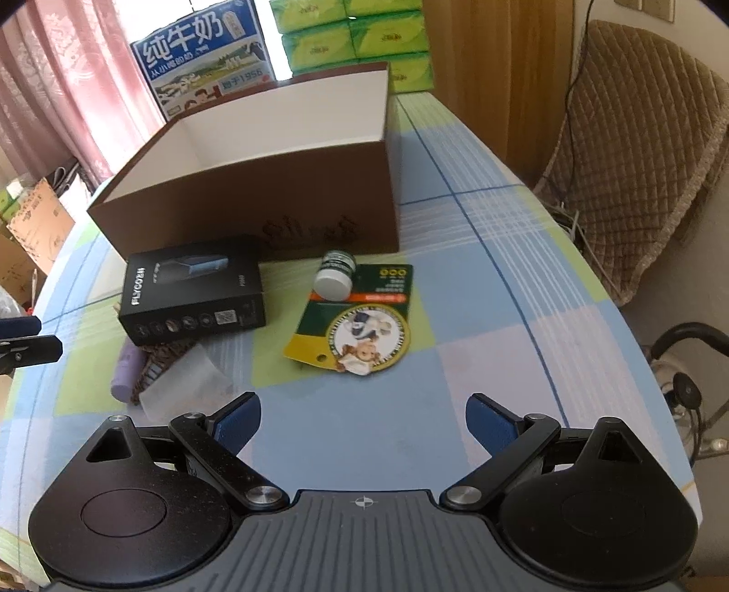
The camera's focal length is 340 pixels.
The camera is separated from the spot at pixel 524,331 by 0.249 m.
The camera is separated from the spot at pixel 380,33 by 0.455 m.
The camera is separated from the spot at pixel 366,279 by 0.307 m.
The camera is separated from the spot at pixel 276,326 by 0.297 m.
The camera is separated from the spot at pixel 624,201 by 0.561 m.
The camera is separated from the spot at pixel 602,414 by 0.196 m.
